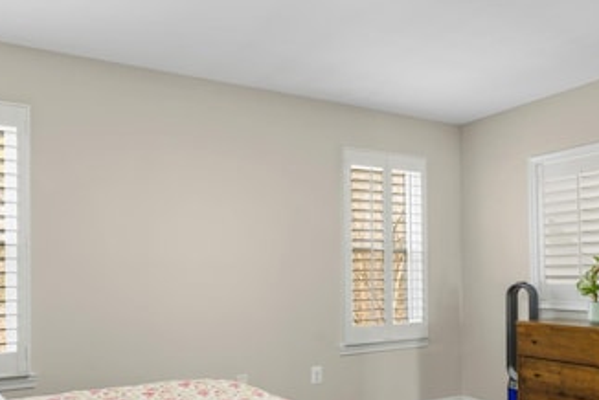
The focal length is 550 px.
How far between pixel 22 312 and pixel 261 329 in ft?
5.24

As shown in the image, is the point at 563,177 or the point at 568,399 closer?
the point at 568,399

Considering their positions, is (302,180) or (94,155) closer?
(94,155)

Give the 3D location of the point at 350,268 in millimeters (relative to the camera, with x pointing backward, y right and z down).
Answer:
(-4365, 406, 568)

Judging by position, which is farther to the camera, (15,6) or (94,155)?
(94,155)

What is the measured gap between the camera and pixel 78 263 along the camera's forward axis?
3328 millimetres

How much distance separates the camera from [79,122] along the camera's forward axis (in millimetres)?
3474

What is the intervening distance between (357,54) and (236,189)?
1.24 meters

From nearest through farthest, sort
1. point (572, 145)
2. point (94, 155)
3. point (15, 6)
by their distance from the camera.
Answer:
point (15, 6), point (94, 155), point (572, 145)

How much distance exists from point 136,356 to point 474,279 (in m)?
3.00

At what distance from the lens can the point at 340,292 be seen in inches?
170

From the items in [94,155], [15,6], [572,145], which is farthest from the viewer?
[572,145]

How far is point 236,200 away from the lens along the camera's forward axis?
3.96m

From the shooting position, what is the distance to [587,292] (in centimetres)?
373

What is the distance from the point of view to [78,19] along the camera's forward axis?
9.99ft

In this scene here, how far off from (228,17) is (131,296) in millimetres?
1792

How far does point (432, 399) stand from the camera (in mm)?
4655

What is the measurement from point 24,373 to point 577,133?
13.5 ft

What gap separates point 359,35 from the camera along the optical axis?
3.30 m

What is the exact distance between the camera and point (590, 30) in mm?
3242

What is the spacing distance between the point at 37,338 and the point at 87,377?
38cm

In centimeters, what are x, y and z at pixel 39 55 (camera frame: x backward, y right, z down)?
(-342, -157, -85)

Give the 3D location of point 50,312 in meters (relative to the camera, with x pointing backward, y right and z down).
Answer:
(-3.21, -1.49, 0.68)
